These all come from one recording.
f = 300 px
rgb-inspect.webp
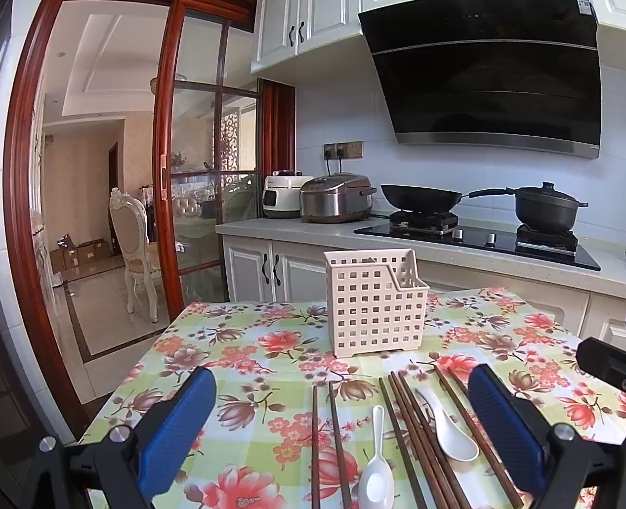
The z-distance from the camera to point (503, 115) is 36 in.
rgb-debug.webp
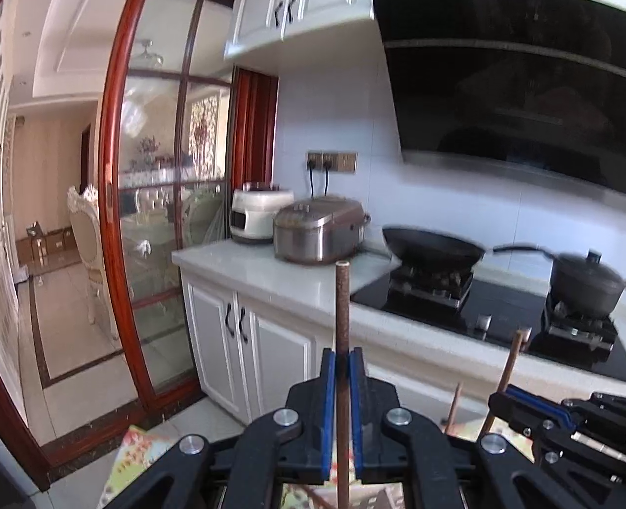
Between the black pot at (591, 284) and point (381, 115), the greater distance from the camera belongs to point (381, 115).
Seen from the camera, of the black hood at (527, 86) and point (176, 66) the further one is point (176, 66).
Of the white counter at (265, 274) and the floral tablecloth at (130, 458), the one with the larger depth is the white counter.
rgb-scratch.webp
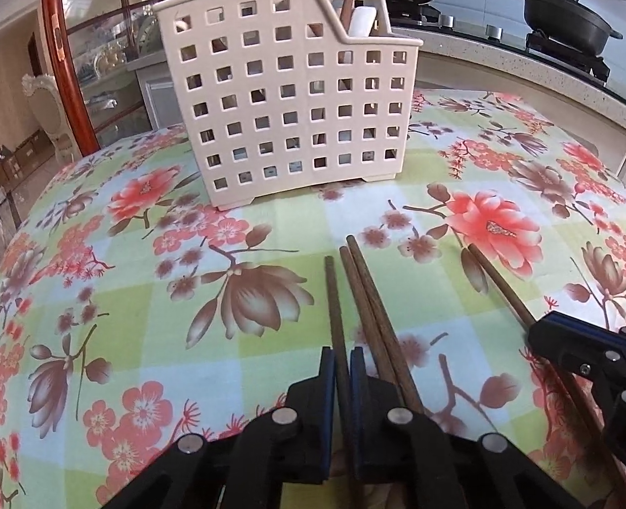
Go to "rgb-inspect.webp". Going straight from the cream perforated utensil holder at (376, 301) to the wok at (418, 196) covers 27 in.
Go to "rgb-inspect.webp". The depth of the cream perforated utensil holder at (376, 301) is 17 in.
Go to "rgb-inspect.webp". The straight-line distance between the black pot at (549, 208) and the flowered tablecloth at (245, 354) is 36 in.
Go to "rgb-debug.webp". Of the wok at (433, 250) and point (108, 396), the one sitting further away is point (108, 396).
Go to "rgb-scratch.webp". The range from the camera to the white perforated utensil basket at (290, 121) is 7 in.
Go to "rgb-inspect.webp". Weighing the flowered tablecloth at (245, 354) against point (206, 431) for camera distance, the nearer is point (206, 431).
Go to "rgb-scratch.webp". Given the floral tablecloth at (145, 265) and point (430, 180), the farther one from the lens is point (430, 180).
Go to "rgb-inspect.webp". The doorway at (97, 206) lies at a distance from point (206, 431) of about 242 in.
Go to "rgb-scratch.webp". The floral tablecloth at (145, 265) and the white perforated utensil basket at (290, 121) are 5 in apart.
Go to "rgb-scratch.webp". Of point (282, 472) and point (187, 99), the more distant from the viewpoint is point (187, 99).
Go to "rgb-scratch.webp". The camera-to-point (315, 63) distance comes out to 6 in.
